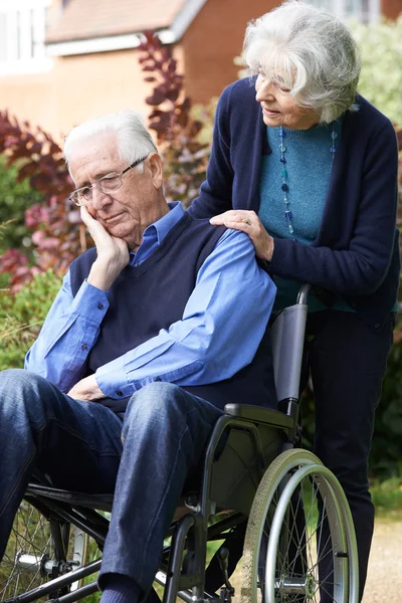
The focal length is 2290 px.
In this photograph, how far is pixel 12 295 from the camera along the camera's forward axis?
37.4 feet

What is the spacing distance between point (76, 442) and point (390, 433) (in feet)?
23.7

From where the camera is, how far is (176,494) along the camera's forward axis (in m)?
5.68

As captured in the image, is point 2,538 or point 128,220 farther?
point 128,220

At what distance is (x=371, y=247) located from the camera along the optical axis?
23.0 ft

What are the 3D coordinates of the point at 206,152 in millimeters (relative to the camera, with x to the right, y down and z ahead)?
(30, -799, 12250)

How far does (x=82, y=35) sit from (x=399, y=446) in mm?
18897

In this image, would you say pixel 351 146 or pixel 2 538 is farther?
pixel 351 146

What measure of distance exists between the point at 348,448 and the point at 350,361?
0.30m

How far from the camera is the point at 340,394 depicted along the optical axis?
743 cm

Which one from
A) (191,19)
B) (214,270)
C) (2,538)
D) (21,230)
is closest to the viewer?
(2,538)

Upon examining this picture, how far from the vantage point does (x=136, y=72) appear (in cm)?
2995

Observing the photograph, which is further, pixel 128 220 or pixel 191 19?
pixel 191 19

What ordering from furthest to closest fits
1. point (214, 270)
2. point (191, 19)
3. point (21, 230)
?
point (191, 19), point (21, 230), point (214, 270)

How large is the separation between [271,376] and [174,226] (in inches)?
23.3

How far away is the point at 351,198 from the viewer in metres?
7.07

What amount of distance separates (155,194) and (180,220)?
128 millimetres

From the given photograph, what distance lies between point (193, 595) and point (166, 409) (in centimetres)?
49

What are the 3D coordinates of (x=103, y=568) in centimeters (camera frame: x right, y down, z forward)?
(-23, 64, 547)

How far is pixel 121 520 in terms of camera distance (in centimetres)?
550

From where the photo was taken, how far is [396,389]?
12891 mm

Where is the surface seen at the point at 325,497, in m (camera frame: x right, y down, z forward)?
(0.37, 0.59, 6.84)

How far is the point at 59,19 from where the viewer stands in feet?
109
